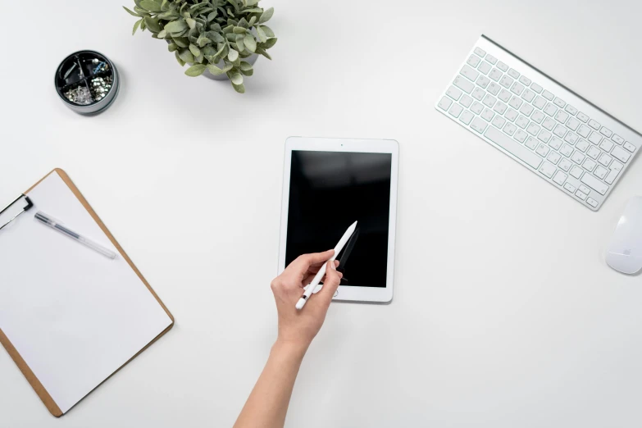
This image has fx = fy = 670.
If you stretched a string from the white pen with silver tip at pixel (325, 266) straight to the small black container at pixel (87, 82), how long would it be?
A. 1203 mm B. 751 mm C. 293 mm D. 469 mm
D.
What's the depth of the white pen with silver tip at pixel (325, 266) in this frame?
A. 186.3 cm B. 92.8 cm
B.
